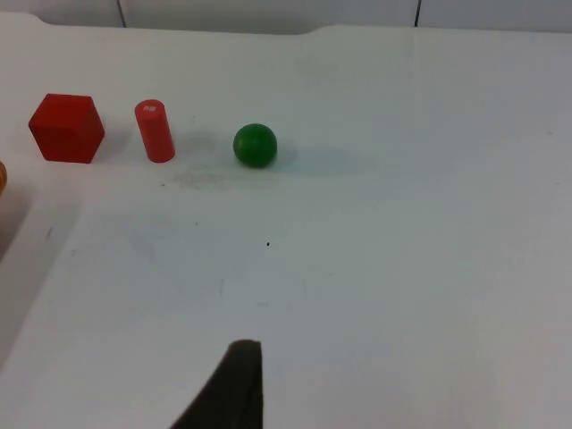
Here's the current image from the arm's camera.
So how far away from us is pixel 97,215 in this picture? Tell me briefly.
Pixel 97,215 is at a depth of 51.9 cm.
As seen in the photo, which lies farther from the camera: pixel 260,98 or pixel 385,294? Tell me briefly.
Of pixel 260,98 and pixel 385,294, the more distant from the viewpoint is pixel 260,98.
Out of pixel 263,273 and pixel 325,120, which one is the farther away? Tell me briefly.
In this photo, of pixel 263,273 and pixel 325,120, the more distant one is pixel 325,120.
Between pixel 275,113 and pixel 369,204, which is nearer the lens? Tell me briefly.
Checking pixel 369,204 against pixel 275,113, the one with less depth is pixel 369,204.
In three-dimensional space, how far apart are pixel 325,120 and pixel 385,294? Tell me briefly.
Pixel 325,120 and pixel 385,294 are 23.5 cm apart.
